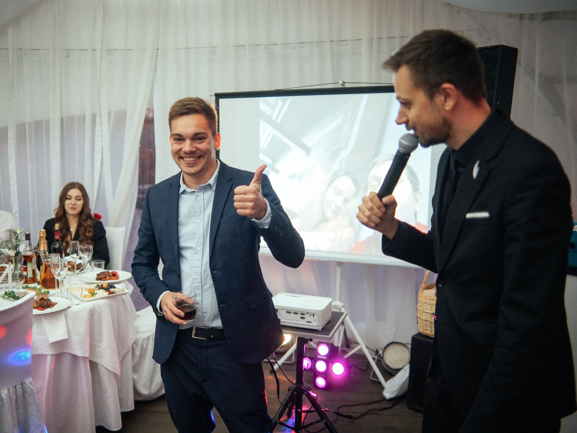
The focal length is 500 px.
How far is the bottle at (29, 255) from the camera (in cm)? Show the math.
Opposite edges: (26, 233), (31, 283)
Real size ≈ 27.3 cm
Apparent size = √((31 - 26)² + (283 - 233)²) = 50 px
Depth = focal length × real size / apparent size = 500 × 27.3 / 50 = 273.0 cm
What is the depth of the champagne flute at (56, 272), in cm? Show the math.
Opposite edges: (56, 253), (56, 293)
Real size ≈ 21.2 cm
Apparent size = 293 - 253 = 40 px
Depth = focal length × real size / apparent size = 500 × 21.2 / 40 = 265.0 cm
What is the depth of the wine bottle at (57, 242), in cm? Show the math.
Opposite edges: (57, 223), (57, 253)
Real size ≈ 18.4 cm
Apparent size = 253 - 223 = 30 px
Depth = focal length × real size / apparent size = 500 × 18.4 / 30 = 306.7 cm
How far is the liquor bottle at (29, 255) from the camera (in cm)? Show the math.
Opposite edges: (26, 232), (32, 283)
Real size ≈ 27.6 cm
Apparent size = √((32 - 26)² + (283 - 232)²) = 51 px
Depth = focal length × real size / apparent size = 500 × 27.6 / 51 = 270.6 cm
